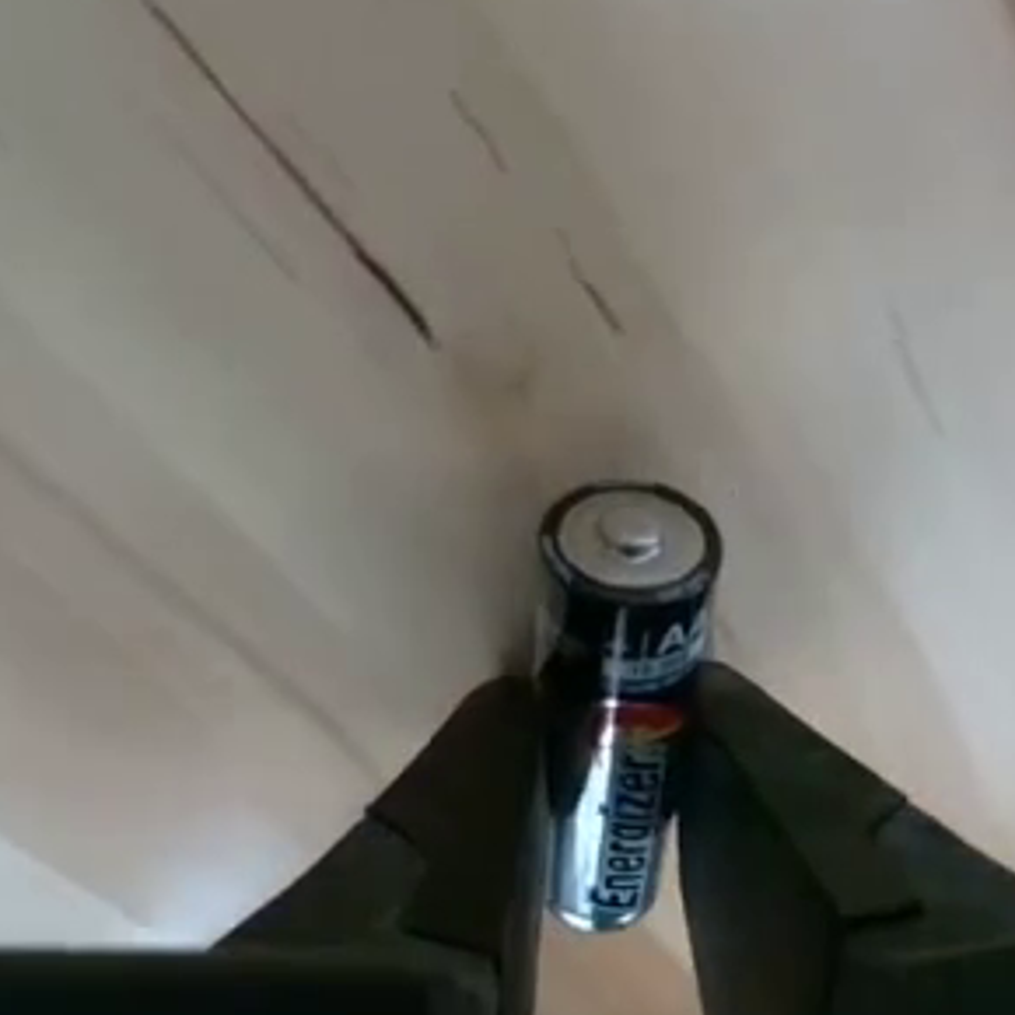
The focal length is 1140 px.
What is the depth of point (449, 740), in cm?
8.7
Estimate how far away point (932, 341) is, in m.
0.09
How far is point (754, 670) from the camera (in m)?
0.11
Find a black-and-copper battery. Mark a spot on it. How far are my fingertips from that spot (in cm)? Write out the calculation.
Where the fingertips would meet: pixel (583, 717), depth ≈ 10.9 cm
Black-and-copper battery: pixel (635, 544), depth ≈ 8.6 cm
Ahead = object depth - fingertip depth = 8.6 - 10.9 = -2.3 cm
Right of the fingertips ≈ 0.2 cm
Down from the fingertips ≈ -1.7 cm
Distance = √(ahead² + right² + down²) = √((-2.3)² + 0.2² + (-1.7)²) = 2.9 cm
